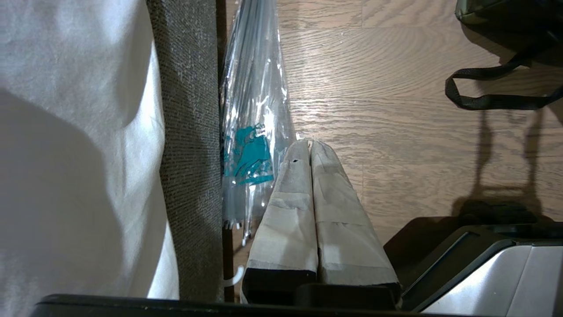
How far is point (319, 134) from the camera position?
1.803 ft

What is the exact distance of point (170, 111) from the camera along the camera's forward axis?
267mm

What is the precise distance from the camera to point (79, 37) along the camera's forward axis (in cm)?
15.7

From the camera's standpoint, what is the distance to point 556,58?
1.649ft

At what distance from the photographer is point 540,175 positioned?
1.739 feet

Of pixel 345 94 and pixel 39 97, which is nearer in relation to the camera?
pixel 39 97

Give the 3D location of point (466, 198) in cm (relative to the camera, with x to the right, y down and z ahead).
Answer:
(35.4, 6.6, 54.0)

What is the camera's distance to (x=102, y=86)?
174 millimetres

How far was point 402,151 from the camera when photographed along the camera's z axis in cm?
54.3

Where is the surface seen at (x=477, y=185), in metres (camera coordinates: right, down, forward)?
(0.374, 0.041, 0.538)

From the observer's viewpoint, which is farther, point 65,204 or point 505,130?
point 505,130

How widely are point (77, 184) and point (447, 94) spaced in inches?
22.94

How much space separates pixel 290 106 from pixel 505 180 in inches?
16.98

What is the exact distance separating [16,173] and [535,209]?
28.76 inches

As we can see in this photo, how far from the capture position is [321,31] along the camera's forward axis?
0.538 meters

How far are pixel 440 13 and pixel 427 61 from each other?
8.9 cm

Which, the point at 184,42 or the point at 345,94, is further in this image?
the point at 345,94
